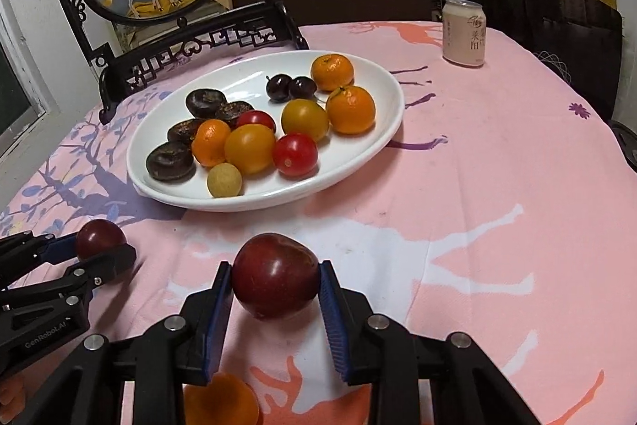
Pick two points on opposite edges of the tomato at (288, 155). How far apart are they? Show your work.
Physical size: about 3.0 cm
Edge pixels: (272, 155), (318, 155)
Apparent size = 318 - 272 = 46 px
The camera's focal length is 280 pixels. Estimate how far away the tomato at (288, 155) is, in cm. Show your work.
Depth = focal length * physical size / apparent size = 280 * 3.0 / 46 = 18.3 cm
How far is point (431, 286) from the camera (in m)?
0.13
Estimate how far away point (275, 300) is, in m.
0.11
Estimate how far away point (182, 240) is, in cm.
19.3
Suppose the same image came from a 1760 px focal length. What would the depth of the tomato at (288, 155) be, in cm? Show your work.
Depth = focal length * physical size / apparent size = 1760 * 3.0 / 46 = 114.8 cm
